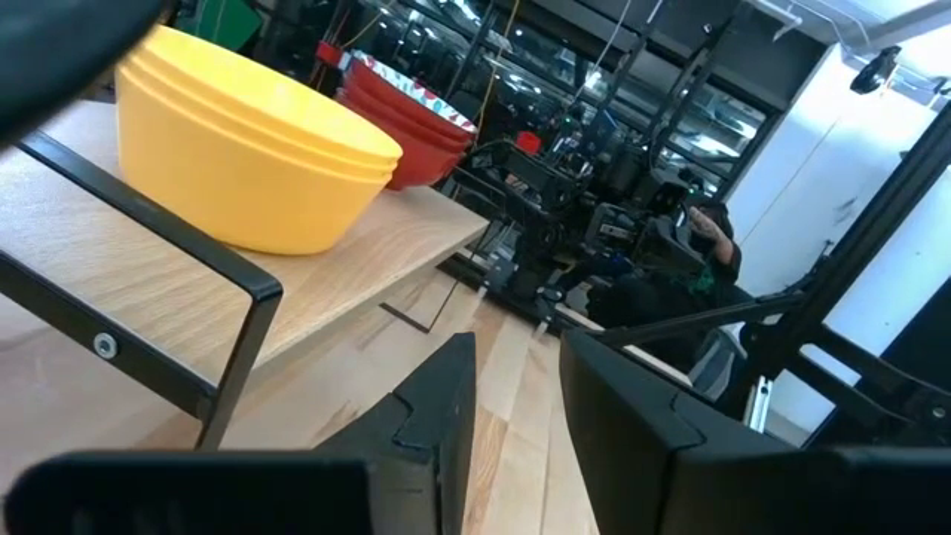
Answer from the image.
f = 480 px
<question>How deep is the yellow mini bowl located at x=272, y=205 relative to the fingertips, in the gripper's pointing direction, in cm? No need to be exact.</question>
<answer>Estimated 8 cm.</answer>
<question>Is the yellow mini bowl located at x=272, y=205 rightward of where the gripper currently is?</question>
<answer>nope</answer>
